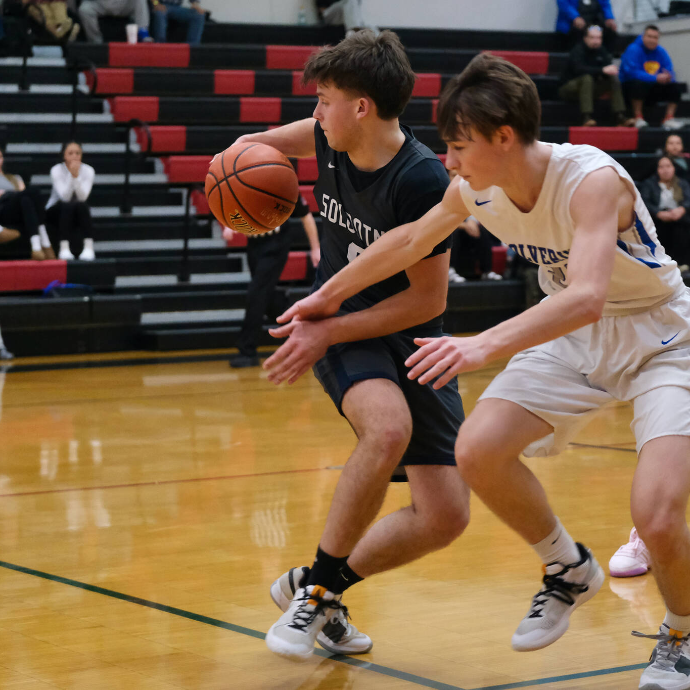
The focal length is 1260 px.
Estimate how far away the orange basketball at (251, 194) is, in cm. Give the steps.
Opposite edges: (205, 189), (299, 189)
True size ≈ 26.0 cm
Size in the image = 299 - 205 = 94 px
Distance from the camera = focal length * true size / size in the image = 1260 * 26.0 / 94 = 348.5 cm
